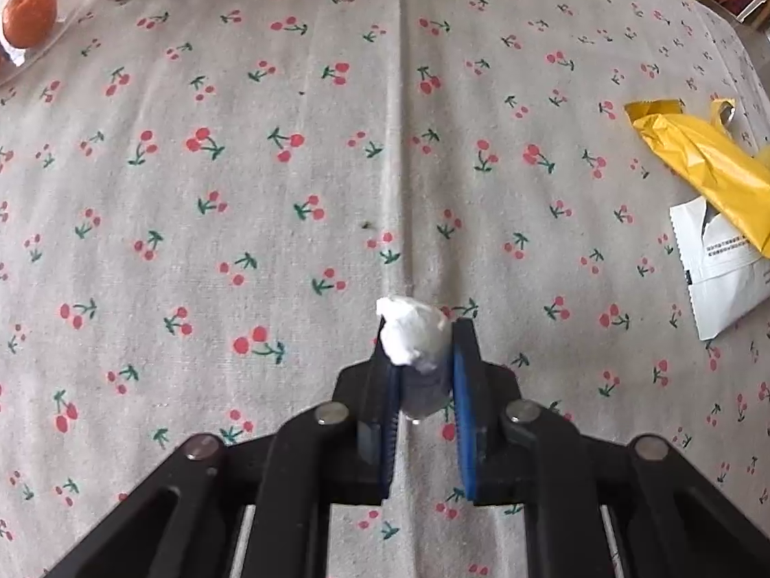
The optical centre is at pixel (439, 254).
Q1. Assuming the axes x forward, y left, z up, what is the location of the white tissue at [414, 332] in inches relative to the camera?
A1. (4.0, 0.1, -1.0)

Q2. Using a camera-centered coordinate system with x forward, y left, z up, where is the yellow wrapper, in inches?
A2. (7.1, -6.5, 1.0)

